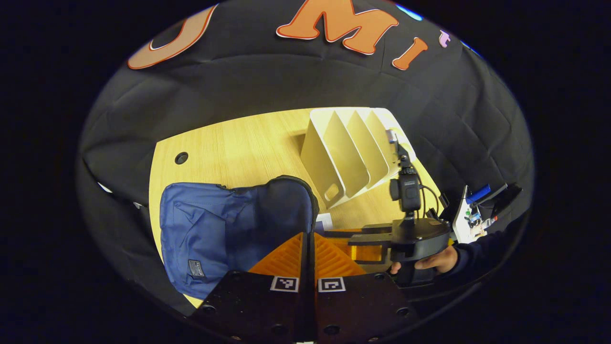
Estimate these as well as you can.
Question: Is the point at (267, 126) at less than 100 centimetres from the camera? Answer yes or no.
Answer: yes

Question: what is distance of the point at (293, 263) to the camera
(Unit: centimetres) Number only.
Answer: 9

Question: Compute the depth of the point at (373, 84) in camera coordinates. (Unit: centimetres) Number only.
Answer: 52

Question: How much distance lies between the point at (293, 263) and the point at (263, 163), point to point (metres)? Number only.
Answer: 0.41

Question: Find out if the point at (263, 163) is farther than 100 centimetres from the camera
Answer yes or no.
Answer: no

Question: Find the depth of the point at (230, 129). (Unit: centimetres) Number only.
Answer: 52

